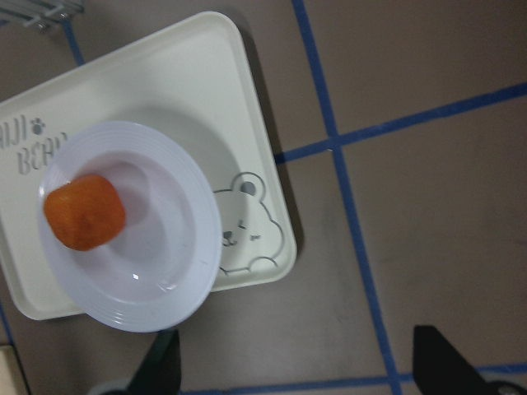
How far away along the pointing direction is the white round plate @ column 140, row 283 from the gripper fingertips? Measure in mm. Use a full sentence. Along where the gripper points, the separation between its tips and the white round plate @ column 140, row 283 is 270 mm.
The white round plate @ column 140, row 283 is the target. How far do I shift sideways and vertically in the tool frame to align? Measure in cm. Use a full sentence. The in-plane displacement from the gripper axis to the white round plate @ column 140, row 283 amounts to 15.5 cm left and 6.5 cm down.
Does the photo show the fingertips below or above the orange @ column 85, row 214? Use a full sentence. The fingertips appear below the orange @ column 85, row 214 in the photo.
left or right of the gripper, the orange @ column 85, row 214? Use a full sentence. In the photo, the orange @ column 85, row 214 is found to the left of the gripper.
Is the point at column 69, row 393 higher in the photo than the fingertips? No.
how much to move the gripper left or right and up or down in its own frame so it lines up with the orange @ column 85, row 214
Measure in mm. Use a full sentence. To center the orange @ column 85, row 214 on the tool axis, the gripper moves 187 mm left and 23 mm up.
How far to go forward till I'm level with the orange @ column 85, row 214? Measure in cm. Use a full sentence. Along where the gripper points, the separation between its tips and the orange @ column 85, row 214 is 21.1 cm.
